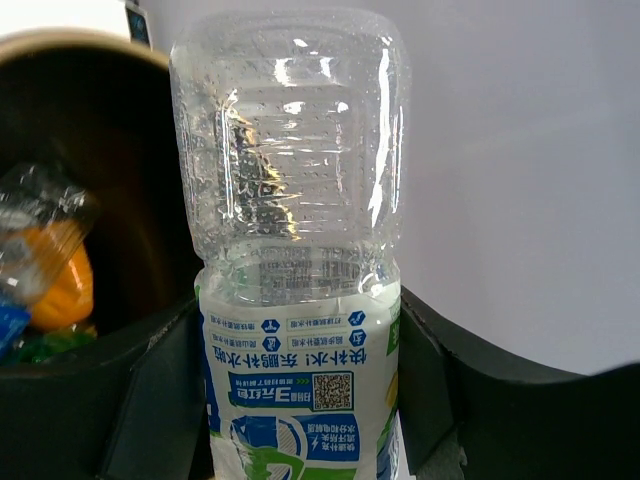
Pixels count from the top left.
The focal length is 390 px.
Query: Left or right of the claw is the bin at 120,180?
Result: left
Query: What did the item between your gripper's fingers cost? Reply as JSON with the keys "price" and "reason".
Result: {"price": null, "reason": "I can't tell what it cost from the photo."}
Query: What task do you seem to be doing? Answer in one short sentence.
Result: I seem to be moving an upside-down plastic bottle into or out of a dark bin.
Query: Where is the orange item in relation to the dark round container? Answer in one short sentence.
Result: The orange item is inside the dark round container.
